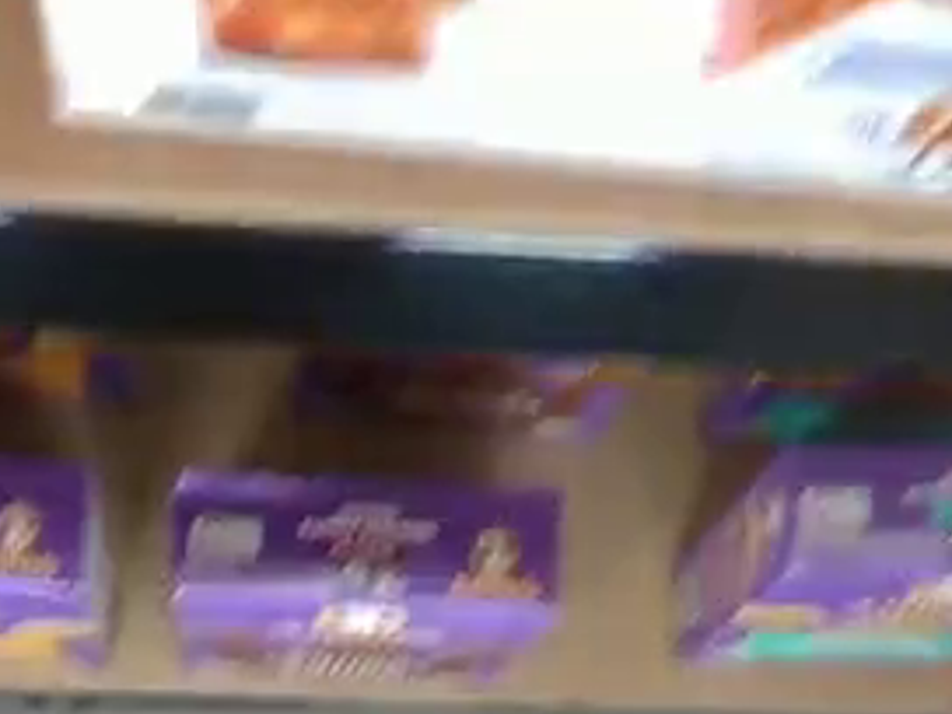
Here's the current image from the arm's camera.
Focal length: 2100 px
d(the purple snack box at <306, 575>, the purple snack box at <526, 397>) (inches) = 7.8
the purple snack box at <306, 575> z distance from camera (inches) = 29.6
